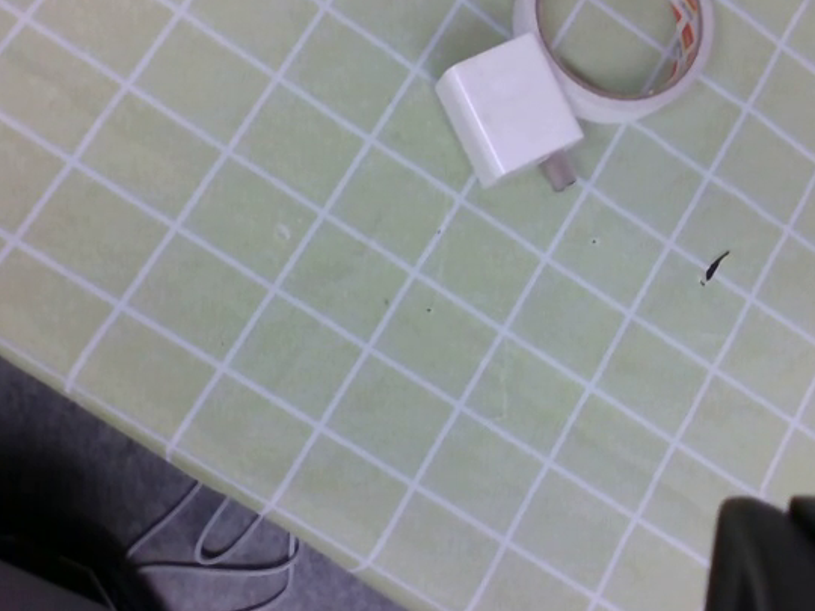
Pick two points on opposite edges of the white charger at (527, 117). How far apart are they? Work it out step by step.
True size ≈ 4.9 cm
Edge pixels: (465, 147), (565, 100)
Size in pixels = √((565 − 465)² + (147 − 100)²) = 110 px
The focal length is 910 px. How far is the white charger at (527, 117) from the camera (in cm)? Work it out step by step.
Depth = focal length × true size ÷ size in pixels = 910 × 4.9 ÷ 110 = 40.5 cm
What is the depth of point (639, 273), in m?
0.44
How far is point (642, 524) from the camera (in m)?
0.43
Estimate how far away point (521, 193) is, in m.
0.43
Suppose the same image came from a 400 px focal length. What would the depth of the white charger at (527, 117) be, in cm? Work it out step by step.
Depth = focal length × true size ÷ size in pixels = 400 × 4.9 ÷ 110 = 17.8 cm
